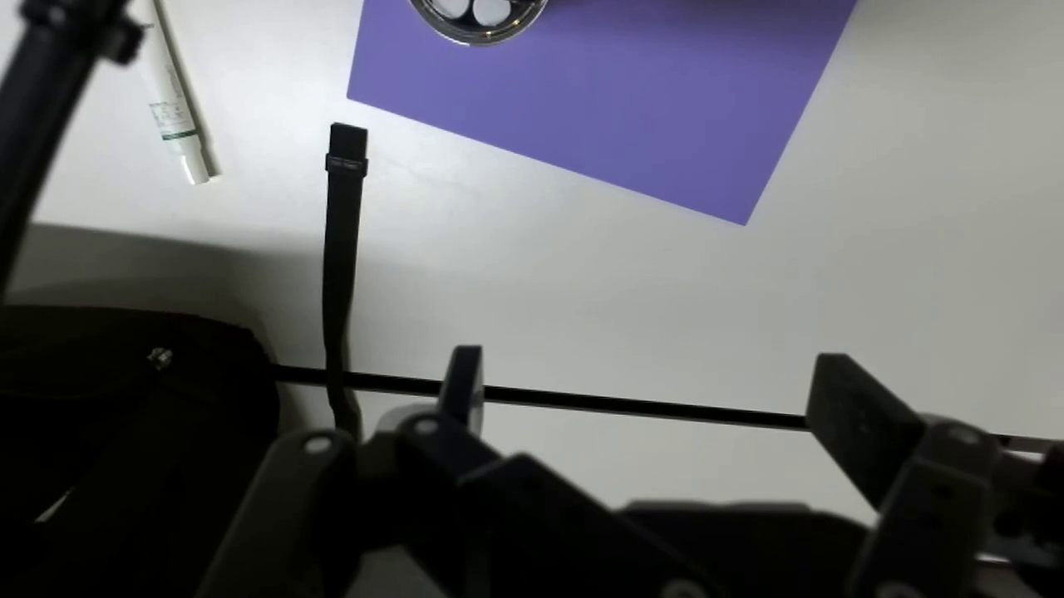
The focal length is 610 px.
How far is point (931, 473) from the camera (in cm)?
9.6
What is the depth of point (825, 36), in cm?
44.0
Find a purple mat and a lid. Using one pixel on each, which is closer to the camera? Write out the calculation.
Purple mat: pixel (615, 107), depth ≈ 45.7 cm
Lid: pixel (483, 26), depth ≈ 34.5 cm
Comparison: 34.5 < 45.7
Answer: lid
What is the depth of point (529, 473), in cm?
9.4
